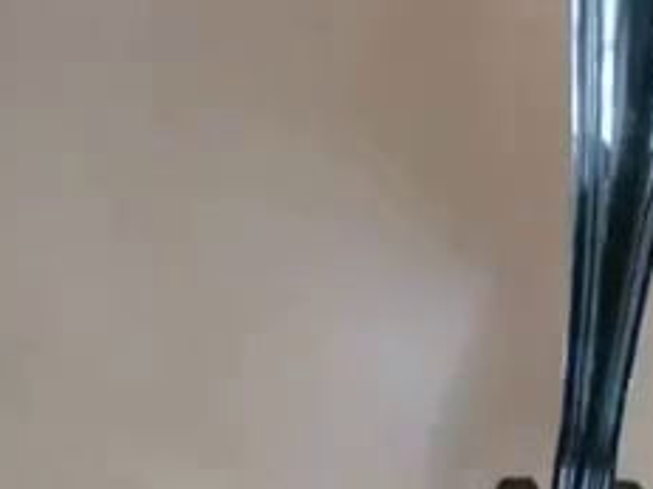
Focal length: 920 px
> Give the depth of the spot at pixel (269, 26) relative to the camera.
12.6 cm, roughly.
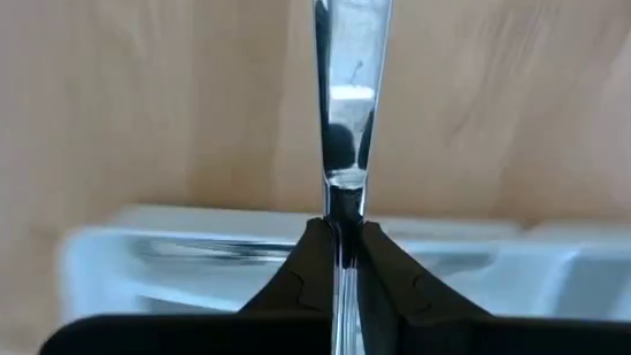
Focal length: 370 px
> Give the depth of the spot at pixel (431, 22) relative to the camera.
19.3 cm, roughly.
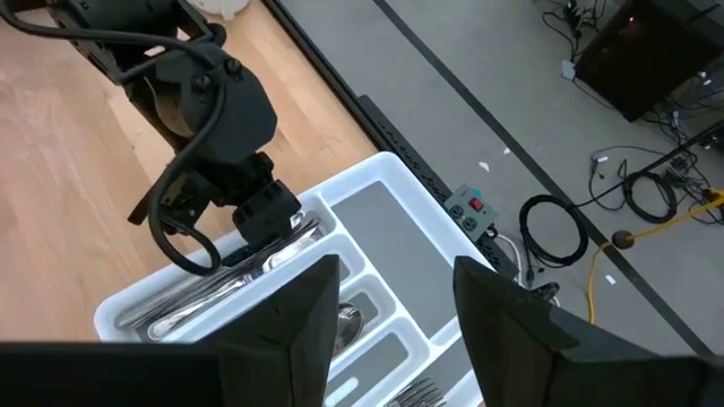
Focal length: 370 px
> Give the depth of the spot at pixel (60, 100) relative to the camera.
49.7 cm, roughly.
